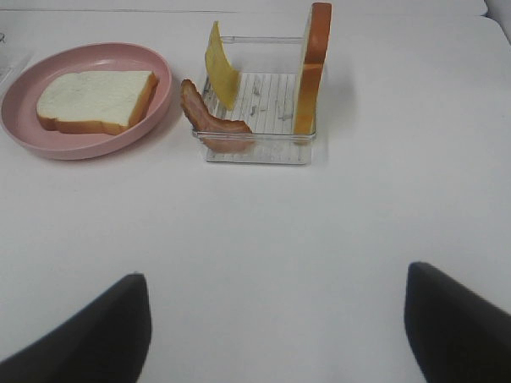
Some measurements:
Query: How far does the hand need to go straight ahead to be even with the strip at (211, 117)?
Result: 13.9 inches
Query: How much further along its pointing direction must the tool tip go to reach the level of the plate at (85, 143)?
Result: 15.3 inches
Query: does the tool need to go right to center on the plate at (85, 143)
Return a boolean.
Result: false
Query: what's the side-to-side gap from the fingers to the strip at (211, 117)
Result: left: 2.3 inches
